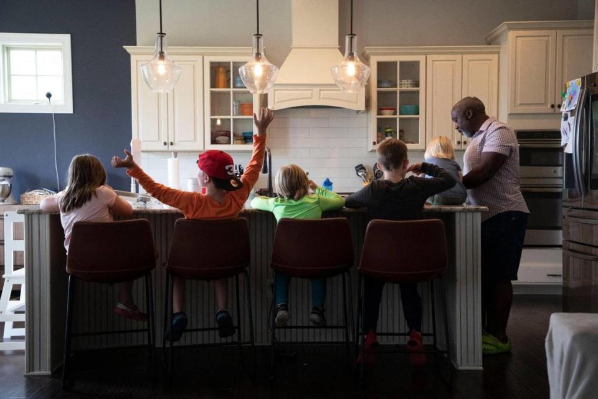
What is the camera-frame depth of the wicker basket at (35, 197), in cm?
486.7
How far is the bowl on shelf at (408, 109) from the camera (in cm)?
498.4
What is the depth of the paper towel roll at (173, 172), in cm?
376.6
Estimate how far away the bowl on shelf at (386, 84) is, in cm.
497.3
